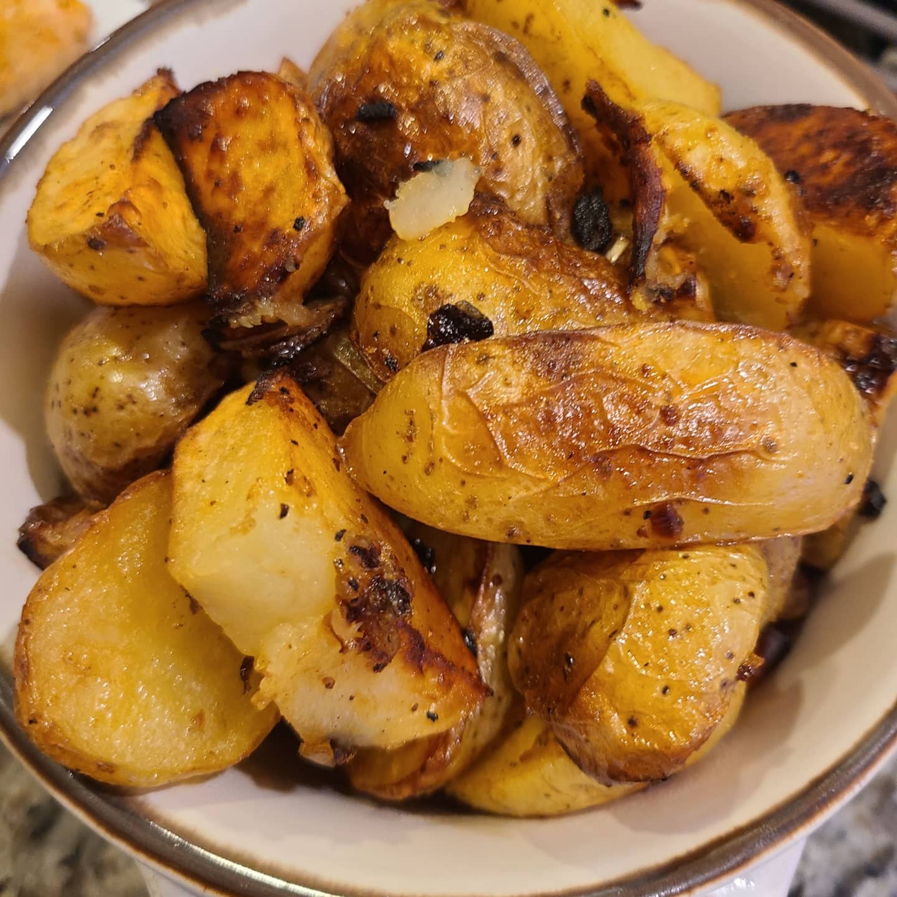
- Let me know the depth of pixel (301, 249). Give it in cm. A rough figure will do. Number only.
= 18
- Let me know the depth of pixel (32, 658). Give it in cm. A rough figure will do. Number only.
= 17
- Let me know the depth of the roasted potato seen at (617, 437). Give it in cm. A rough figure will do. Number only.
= 16
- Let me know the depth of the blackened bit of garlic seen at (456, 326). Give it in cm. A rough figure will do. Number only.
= 17
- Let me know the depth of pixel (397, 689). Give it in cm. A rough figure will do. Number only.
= 17
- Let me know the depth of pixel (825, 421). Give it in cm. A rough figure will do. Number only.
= 16
